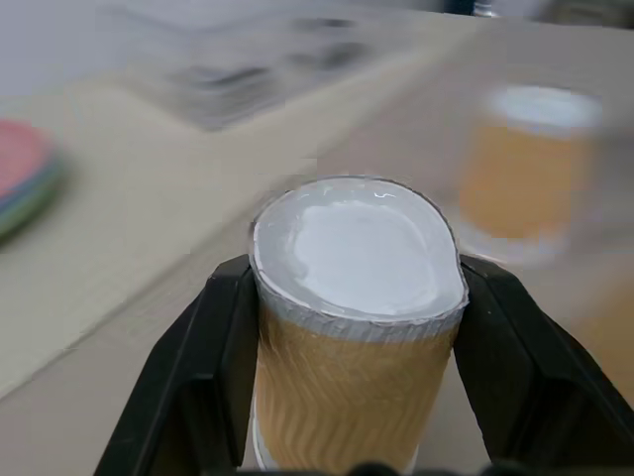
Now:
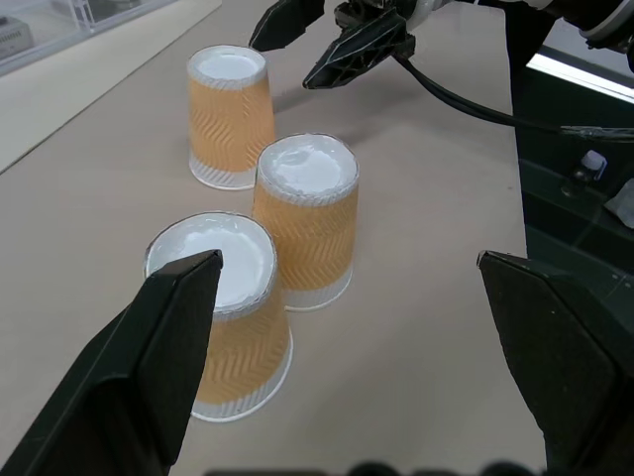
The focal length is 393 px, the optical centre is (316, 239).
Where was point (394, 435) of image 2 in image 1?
out of view
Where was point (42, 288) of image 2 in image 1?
hidden
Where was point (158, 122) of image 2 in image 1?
[401, 171]
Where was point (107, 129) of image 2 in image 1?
[347, 174]
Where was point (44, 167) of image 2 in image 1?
hidden
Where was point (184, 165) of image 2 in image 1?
hidden
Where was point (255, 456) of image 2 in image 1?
out of view
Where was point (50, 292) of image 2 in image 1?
hidden
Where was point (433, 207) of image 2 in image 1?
out of view
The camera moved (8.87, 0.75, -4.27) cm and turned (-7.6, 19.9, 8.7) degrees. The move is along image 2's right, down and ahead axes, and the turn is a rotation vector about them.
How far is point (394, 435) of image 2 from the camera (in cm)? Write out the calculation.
In image 1: out of view, so can't triangulate
Estimated depth ≈ 19.5 cm
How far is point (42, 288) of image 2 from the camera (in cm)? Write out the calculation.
In image 1: hidden, so can't triangulate
Estimated depth ≈ 23.3 cm
